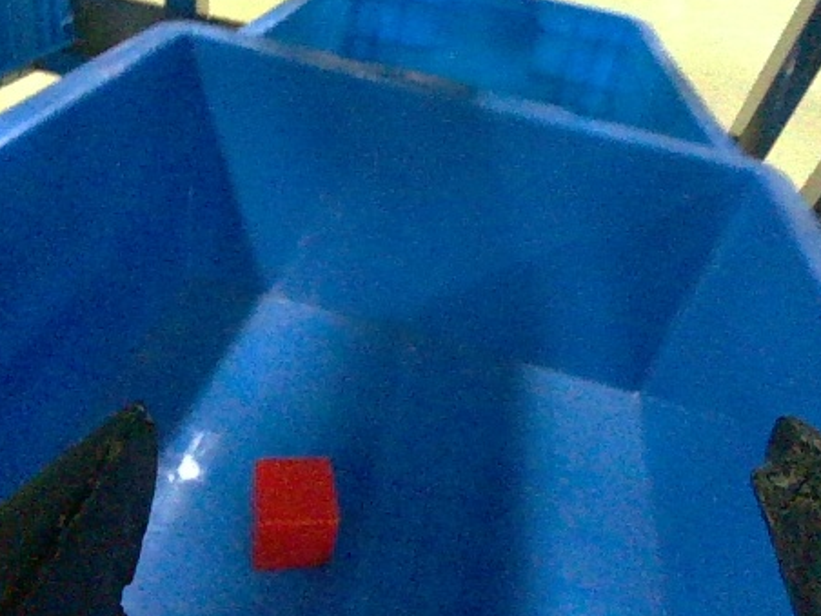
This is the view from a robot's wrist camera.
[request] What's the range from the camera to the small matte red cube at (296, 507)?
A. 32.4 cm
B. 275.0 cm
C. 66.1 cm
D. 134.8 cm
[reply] A
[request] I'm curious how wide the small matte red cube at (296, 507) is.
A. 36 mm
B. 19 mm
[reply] A
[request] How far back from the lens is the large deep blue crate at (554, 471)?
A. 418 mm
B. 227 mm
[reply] A
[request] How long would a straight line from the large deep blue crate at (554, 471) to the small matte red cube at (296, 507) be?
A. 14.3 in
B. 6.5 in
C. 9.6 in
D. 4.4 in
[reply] B
